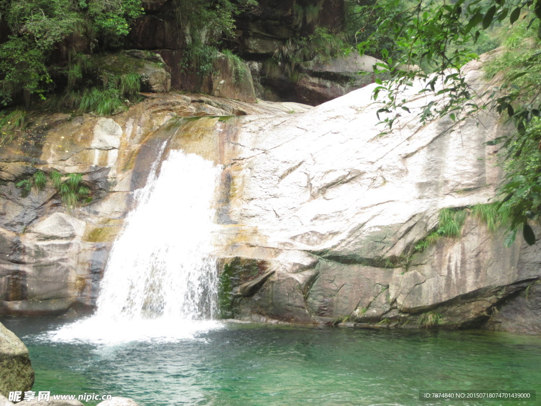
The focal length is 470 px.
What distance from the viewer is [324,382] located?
5320 millimetres

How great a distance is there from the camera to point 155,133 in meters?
11.6

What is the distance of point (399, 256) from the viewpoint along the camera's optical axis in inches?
314

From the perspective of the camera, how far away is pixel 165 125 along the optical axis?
11883 mm

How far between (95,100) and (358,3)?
11.8 meters

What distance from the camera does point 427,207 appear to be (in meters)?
8.24

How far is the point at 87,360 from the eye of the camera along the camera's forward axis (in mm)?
6020

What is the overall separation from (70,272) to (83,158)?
2.86 metres

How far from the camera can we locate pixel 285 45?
1772 cm

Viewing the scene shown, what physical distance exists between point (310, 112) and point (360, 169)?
7.95ft

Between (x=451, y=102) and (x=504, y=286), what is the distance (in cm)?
435

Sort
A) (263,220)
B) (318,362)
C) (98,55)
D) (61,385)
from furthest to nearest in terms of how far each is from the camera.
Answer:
1. (98,55)
2. (263,220)
3. (318,362)
4. (61,385)

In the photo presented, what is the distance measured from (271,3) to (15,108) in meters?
9.52

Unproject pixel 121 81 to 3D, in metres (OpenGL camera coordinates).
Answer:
(-3.88, 3.17, -12.20)

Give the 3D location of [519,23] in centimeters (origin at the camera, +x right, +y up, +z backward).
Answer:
(447, 322, -842)

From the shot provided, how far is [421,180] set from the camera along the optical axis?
8555 mm

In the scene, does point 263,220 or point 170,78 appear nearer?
point 263,220

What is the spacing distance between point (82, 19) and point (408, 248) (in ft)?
30.3

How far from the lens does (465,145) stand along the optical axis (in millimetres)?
8531

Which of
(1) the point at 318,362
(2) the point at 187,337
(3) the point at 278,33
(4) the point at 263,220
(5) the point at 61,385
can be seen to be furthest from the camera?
(3) the point at 278,33

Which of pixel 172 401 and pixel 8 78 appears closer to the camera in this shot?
pixel 172 401

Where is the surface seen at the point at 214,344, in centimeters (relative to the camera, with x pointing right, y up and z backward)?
(-81, -205, -677)

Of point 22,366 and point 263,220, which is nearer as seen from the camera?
point 22,366
